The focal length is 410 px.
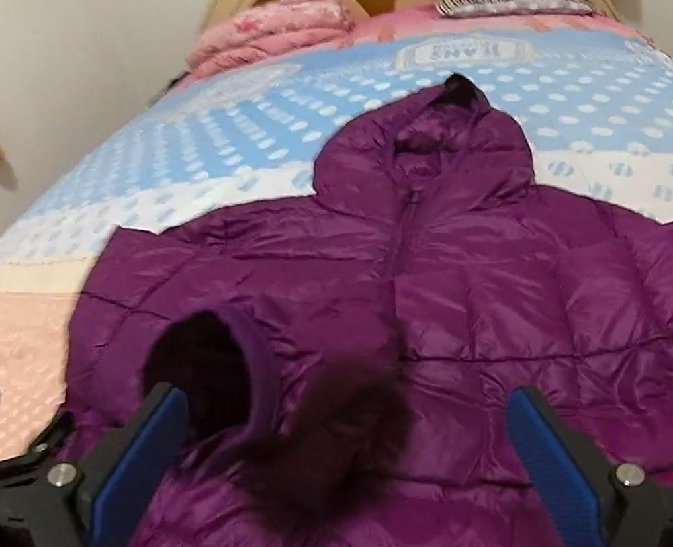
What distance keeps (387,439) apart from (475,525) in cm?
6.3

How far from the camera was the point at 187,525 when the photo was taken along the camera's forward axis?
0.593 ft

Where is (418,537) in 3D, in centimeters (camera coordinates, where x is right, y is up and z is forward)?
(3.7, -12.1, 15.8)

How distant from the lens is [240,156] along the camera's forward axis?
0.596 meters

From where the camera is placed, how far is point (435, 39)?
0.927 metres

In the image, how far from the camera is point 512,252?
282mm

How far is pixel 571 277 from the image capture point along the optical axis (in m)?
0.241

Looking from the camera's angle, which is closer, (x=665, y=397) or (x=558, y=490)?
(x=558, y=490)

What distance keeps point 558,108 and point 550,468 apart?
558mm

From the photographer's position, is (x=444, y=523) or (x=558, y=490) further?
(x=444, y=523)

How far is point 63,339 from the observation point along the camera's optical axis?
1.249ft

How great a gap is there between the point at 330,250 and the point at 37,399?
327mm

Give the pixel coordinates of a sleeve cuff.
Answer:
(215,373)

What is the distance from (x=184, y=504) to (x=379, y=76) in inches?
30.27

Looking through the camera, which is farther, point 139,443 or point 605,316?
point 605,316

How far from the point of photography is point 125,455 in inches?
2.97

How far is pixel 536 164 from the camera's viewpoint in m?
0.393

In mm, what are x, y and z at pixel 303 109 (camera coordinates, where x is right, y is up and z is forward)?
(-58, 291, 688)
